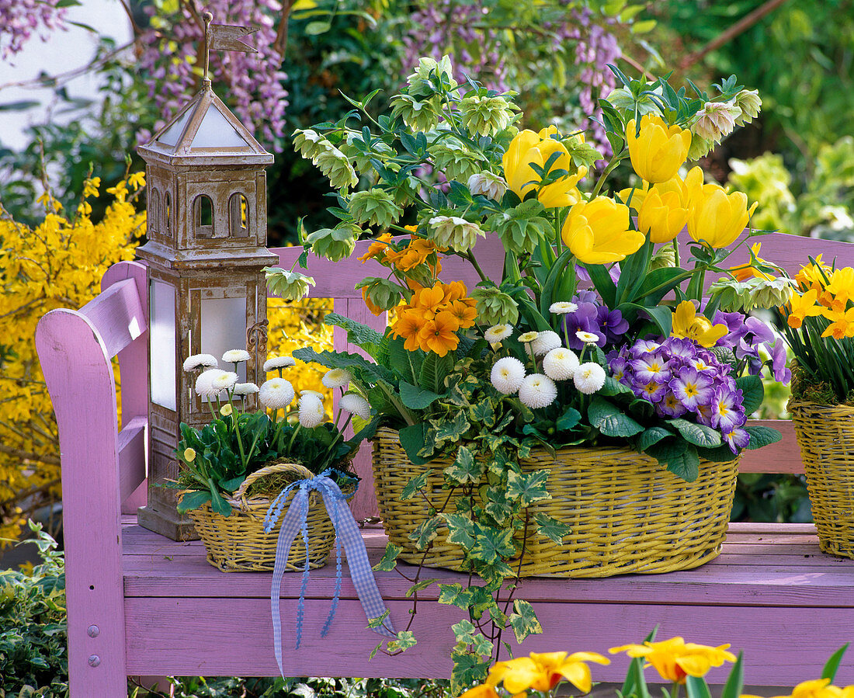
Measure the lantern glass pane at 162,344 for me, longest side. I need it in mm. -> 121 mm.
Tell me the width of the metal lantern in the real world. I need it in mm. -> 110 mm.
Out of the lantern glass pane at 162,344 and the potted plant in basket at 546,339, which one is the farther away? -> The lantern glass pane.
